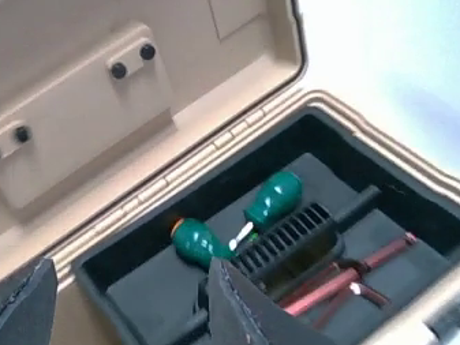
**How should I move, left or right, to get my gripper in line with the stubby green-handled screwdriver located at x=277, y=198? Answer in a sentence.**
Relative to the end effector, the stubby green-handled screwdriver located at x=277, y=198 falls on the right.

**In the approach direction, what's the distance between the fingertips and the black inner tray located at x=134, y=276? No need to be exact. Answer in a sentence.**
Measured along the approach axis, the fingertips are short of the black inner tray located at x=134, y=276 by 19 centimetres.

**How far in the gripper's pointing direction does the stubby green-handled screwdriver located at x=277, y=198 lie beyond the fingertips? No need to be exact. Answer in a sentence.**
Looking down the gripper's axis, the fingertips are behind the stubby green-handled screwdriver located at x=277, y=198 by 23 centimetres.

